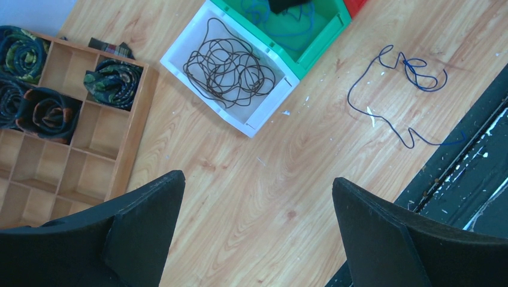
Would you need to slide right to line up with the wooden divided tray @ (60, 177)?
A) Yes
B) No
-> B
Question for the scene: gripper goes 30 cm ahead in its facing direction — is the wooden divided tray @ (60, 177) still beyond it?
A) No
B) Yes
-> A
